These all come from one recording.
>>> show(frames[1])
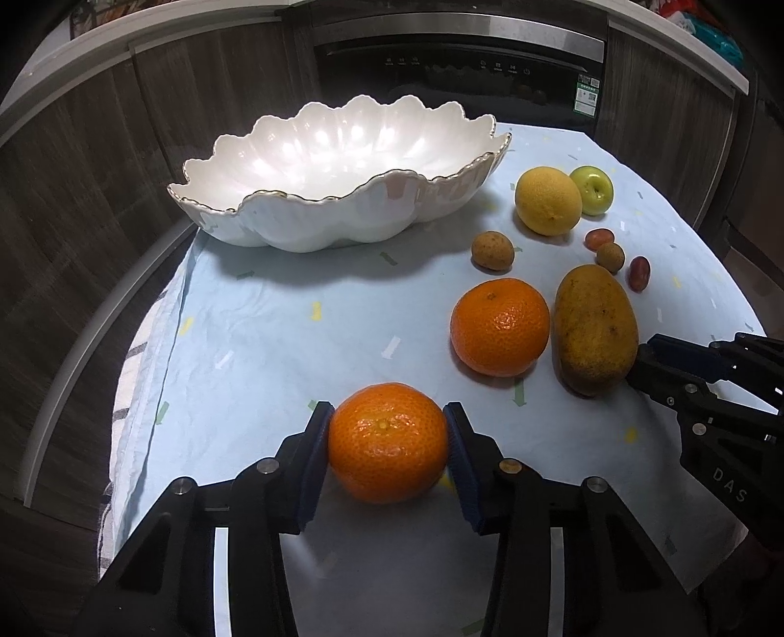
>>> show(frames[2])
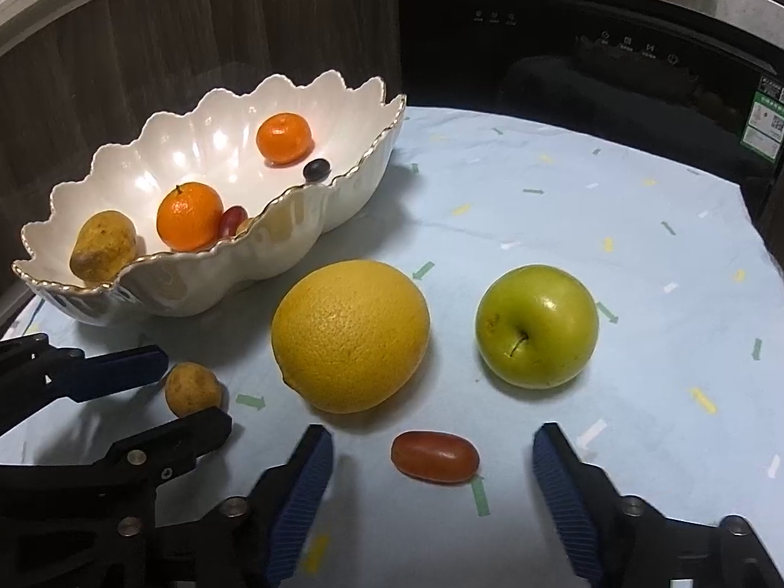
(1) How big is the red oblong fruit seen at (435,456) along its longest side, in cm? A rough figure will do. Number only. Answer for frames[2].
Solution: 3
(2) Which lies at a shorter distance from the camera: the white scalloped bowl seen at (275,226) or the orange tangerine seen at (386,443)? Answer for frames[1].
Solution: orange tangerine
